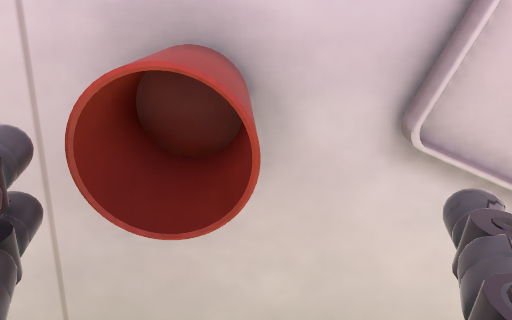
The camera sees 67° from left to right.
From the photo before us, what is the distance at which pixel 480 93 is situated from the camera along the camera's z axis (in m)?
0.214

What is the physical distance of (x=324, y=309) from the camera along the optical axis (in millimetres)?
280

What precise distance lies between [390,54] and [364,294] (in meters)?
0.166

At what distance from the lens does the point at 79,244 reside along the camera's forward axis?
0.255 metres

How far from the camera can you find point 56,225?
24.8 cm

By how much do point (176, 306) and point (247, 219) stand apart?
0.290 ft

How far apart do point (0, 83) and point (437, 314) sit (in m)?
0.321

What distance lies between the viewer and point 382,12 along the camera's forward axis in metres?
0.200

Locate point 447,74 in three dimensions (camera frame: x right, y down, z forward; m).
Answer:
(0.095, -0.042, 0.192)

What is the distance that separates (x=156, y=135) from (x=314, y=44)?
9.9 centimetres

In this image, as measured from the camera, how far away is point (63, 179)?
0.236m

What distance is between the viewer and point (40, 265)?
26.1cm

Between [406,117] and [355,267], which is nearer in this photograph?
[406,117]

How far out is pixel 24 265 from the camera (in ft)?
0.855

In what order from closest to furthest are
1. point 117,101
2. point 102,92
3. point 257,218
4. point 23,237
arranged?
point 23,237, point 102,92, point 117,101, point 257,218

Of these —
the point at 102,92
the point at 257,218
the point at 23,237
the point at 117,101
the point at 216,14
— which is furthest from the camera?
the point at 257,218

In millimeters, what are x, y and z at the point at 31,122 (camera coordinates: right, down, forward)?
(-128, -21, 221)

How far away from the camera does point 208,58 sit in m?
0.167

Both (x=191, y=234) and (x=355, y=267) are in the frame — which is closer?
(x=191, y=234)

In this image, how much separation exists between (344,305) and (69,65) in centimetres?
23.6

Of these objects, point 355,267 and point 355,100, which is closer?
point 355,100

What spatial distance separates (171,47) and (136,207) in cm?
8.0

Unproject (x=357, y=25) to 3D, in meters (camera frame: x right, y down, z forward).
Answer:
(0.053, -0.070, 0.203)
